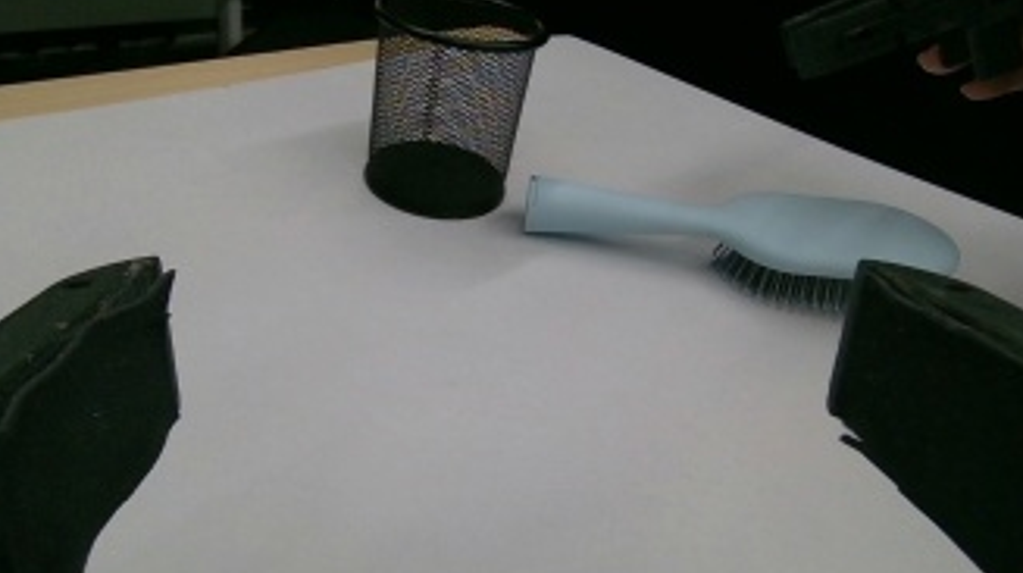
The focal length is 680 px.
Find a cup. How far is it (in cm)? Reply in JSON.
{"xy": [423, 36], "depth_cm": 31.3}
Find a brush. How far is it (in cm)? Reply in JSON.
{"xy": [793, 239], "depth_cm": 33.6}
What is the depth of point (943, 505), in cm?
7.6
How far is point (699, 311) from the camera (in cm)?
34.2
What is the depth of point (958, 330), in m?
0.073
